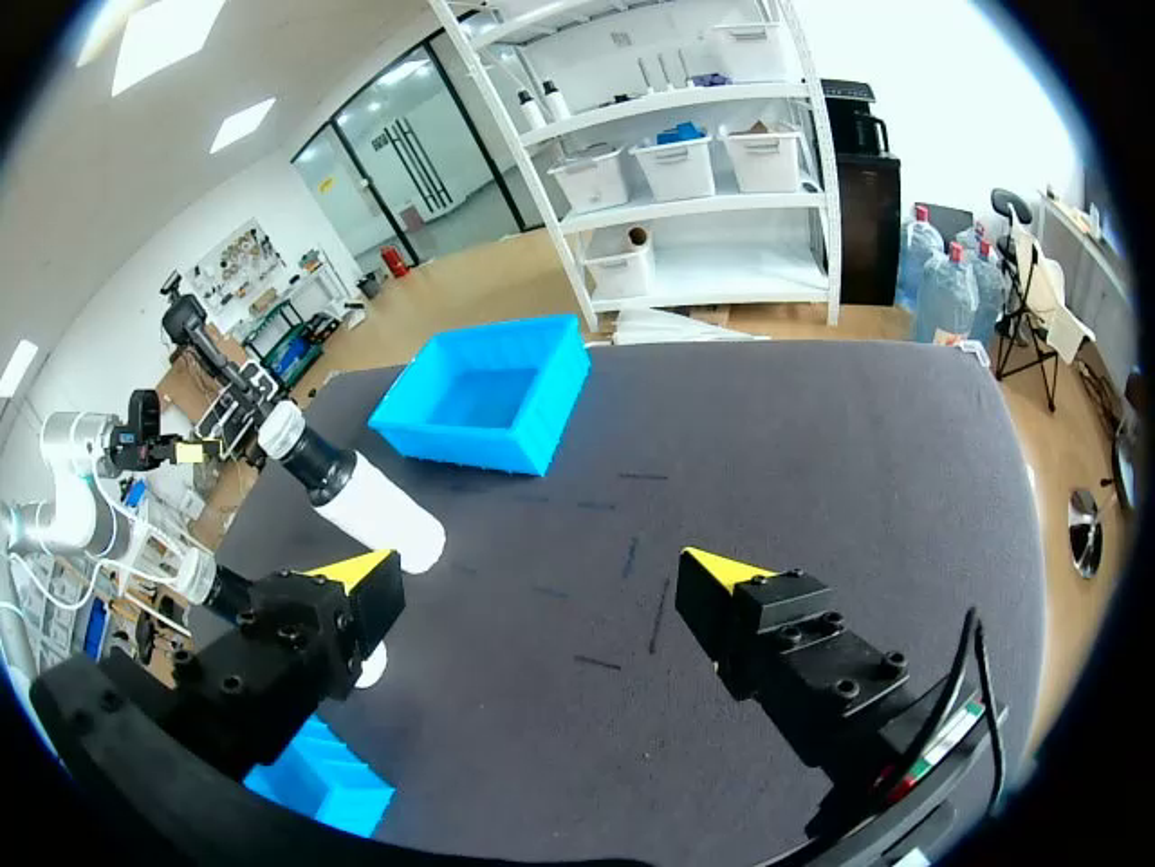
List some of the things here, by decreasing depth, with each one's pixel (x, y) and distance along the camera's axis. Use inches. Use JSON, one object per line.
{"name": "white metal shelf", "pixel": [686, 275], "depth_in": 57.7}
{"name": "white storage bin", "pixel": [619, 268], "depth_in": 56.4}
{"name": "white storage bin", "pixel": [589, 181], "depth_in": 47.1}
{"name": "white bottle", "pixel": [554, 102], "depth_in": 40.6}
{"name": "white metal shelf", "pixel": [728, 197], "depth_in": 39.8}
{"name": "white storage bin", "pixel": [679, 168], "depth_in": 39.7}
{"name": "white storage bin", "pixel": [769, 161], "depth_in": 33.8}
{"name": "blue plastic bin", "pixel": [500, 396], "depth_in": 18.7}
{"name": "white bottle", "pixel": [345, 488], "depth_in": 10.3}

